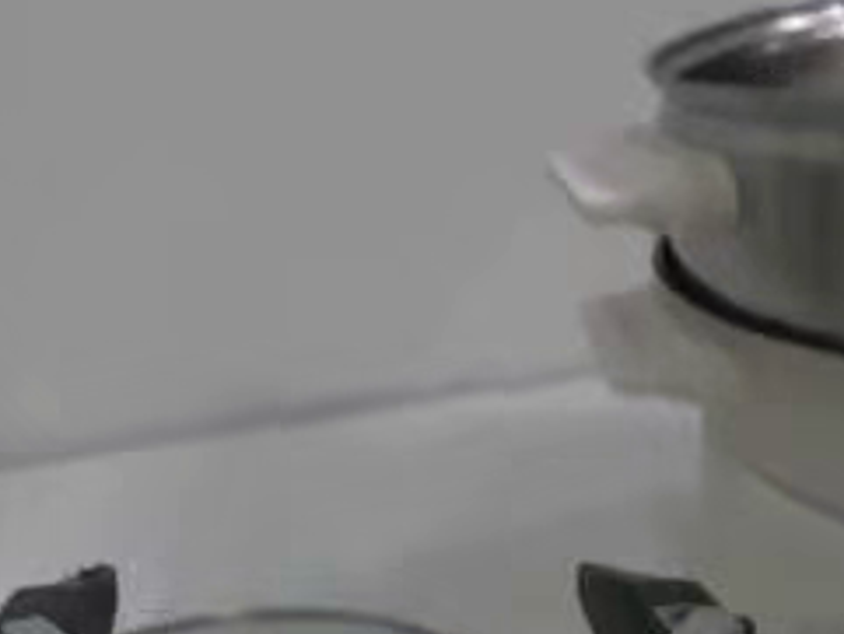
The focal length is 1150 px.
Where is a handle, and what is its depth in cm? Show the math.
Position in the image: (642, 180)
Endpoints: (558, 180), (733, 180)
Apparent size = 733 − 558 = 175 px
Actual size ≈ 5.6 cm
Distance from the camera = focal length × actual size ÷ apparent size = 1150 × 5.6 ÷ 175 = 36.8 cm
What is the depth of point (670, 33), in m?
0.651
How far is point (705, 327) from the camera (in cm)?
36.9
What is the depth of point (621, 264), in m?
0.693
